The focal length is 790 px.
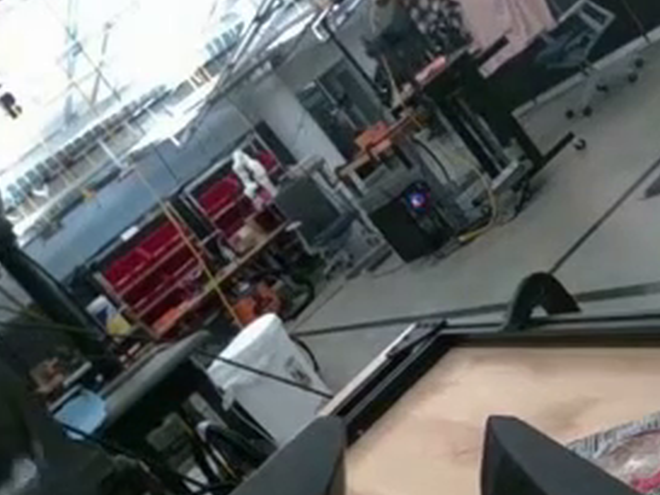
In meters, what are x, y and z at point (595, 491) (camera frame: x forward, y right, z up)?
(0.076, 0.027, -0.025)

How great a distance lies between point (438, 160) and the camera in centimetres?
380.1

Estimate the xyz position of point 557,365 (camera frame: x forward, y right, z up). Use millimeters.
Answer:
(568, 168, -88)

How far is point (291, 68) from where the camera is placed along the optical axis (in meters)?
4.534

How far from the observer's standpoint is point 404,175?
12.510 feet

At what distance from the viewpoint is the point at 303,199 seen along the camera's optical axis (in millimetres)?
4279

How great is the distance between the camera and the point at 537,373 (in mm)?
579

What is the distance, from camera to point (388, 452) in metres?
0.641

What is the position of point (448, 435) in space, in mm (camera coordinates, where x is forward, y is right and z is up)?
(589, 91, -145)

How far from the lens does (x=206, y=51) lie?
4.631 m

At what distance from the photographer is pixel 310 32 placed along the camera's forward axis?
4.548 m

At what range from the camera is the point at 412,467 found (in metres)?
0.585
